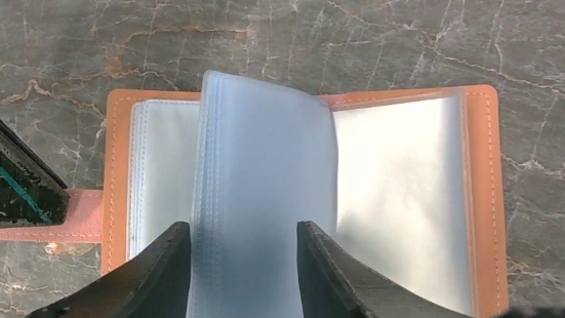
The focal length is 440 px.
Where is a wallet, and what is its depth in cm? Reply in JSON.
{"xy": [248, 157], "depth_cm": 15.8}
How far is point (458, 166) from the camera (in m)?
0.161
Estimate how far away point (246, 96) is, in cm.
15.9
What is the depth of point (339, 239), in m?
0.171
